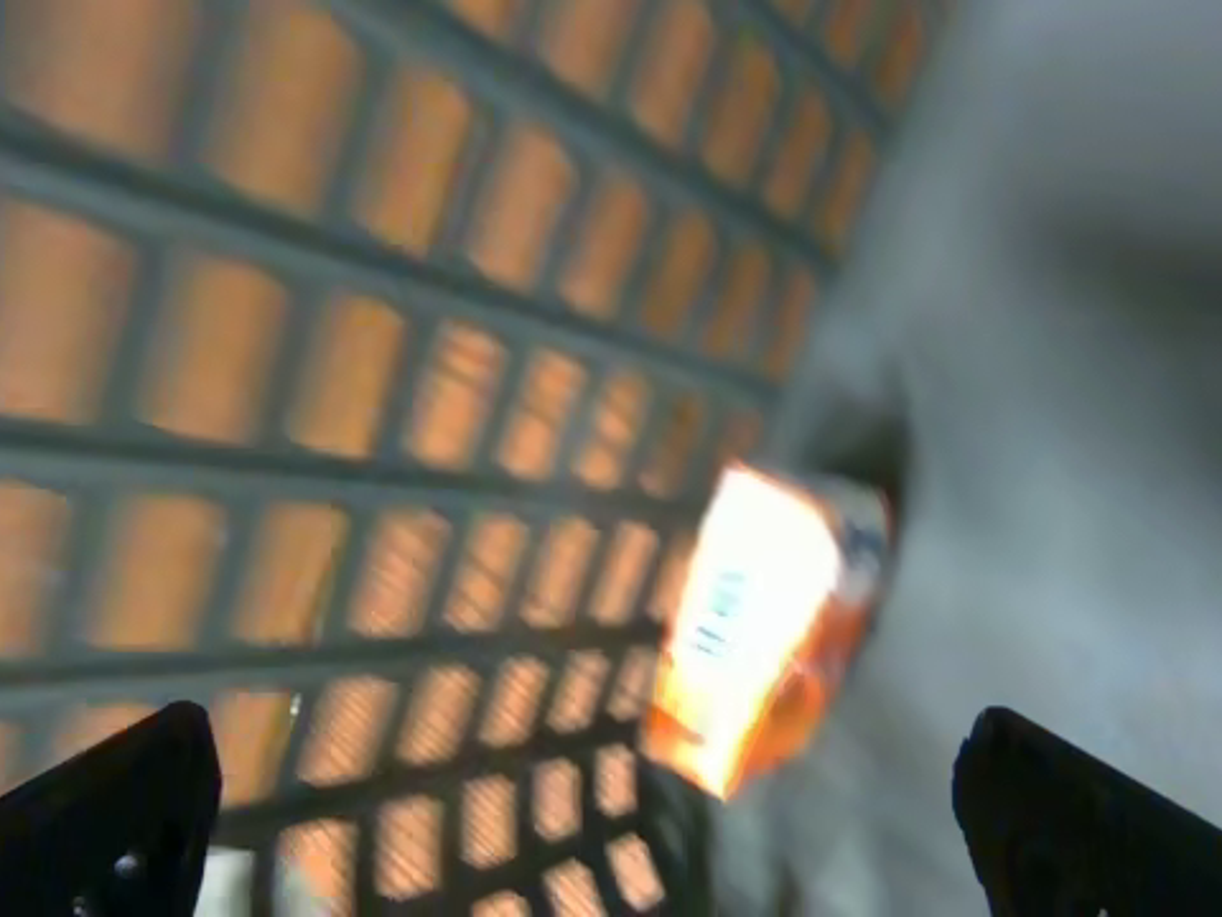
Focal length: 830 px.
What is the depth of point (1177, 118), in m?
0.179
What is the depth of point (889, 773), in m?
0.207
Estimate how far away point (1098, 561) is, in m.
0.183
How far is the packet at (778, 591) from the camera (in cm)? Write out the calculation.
Real span ≈ 7.4 cm
Edges: (713, 794), (815, 479)
Span in pixels = √((815 - 713)² + (794 - 479)²) = 331 px
Depth = focal length × real span / span in pixels = 830 × 7.4 / 331 = 18.6 cm
